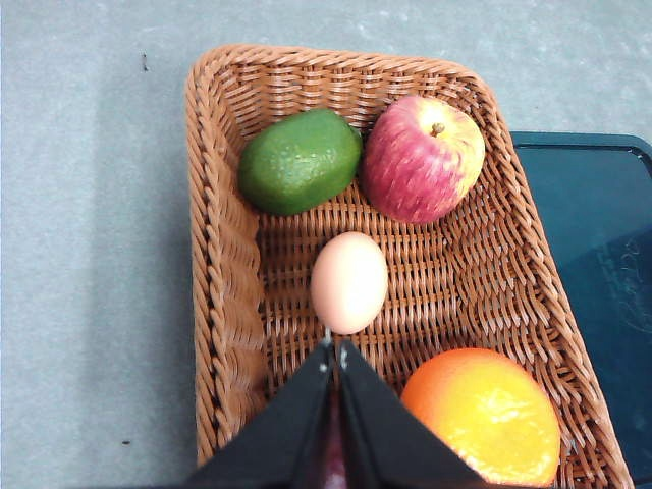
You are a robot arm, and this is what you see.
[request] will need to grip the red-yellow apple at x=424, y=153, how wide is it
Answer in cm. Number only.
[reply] 6.6
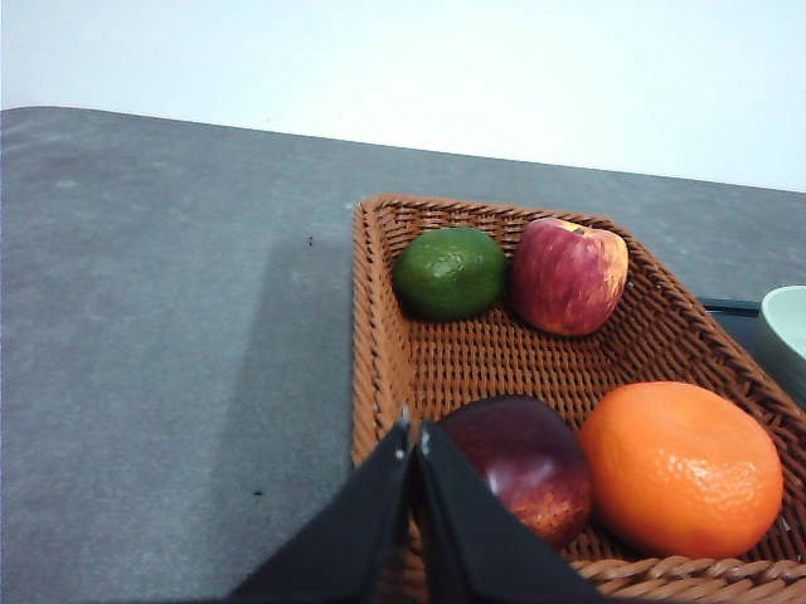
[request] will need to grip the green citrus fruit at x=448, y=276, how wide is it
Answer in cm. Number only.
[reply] 7.1
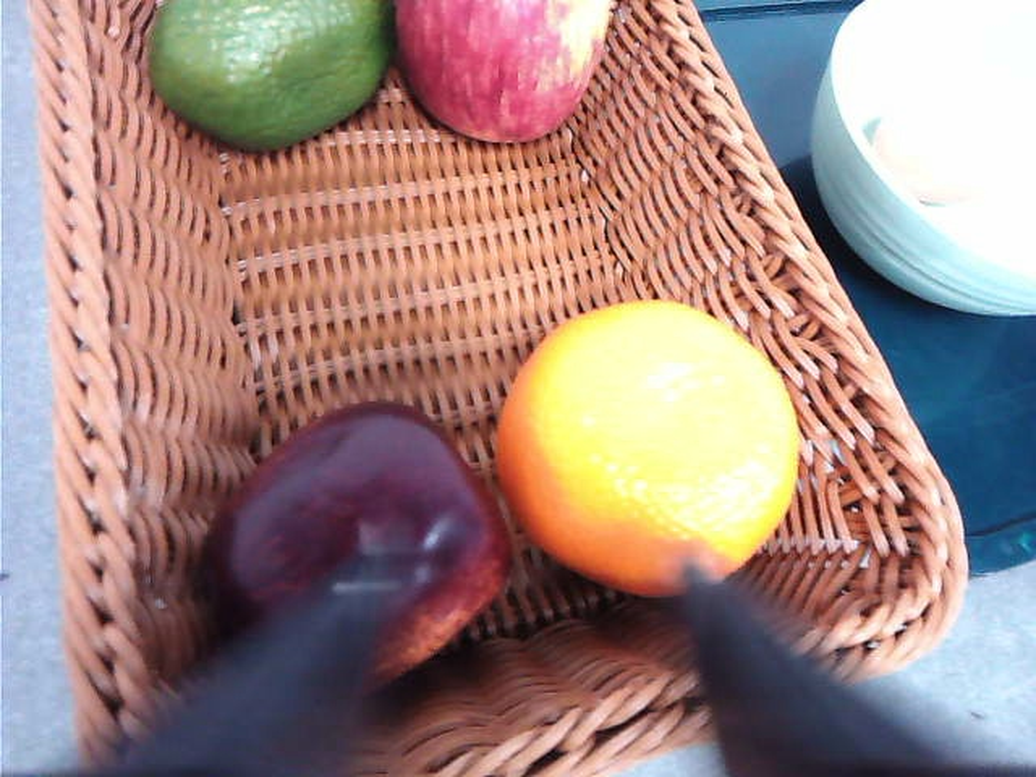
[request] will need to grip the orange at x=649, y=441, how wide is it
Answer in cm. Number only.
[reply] 7.2
